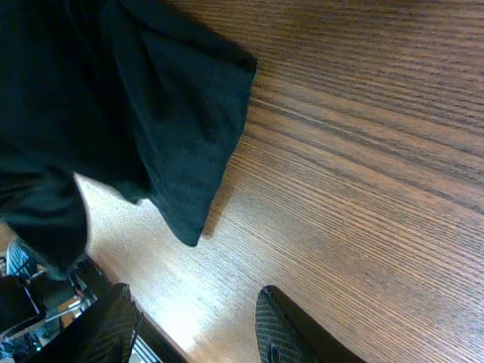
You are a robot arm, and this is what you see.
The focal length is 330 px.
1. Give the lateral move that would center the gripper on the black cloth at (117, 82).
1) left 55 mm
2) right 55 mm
1
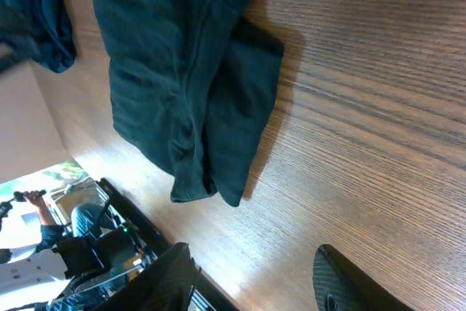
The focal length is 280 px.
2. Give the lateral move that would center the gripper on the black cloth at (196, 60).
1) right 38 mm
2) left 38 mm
2
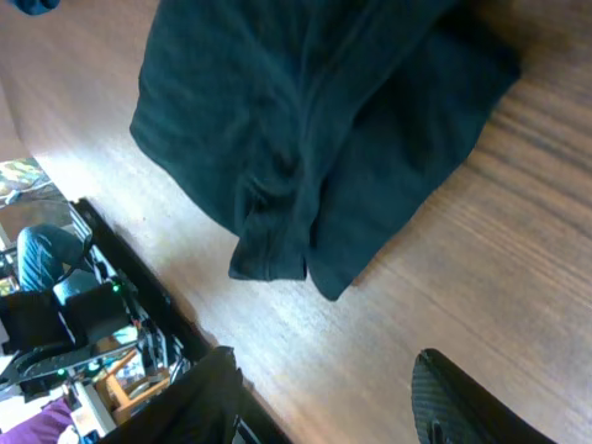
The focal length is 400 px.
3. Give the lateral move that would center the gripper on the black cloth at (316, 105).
left 4 mm
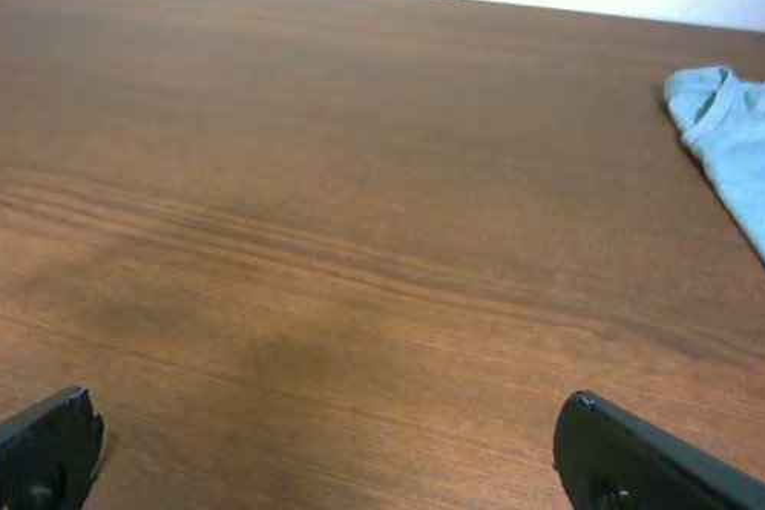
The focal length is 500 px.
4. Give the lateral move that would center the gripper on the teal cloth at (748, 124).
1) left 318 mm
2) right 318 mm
2
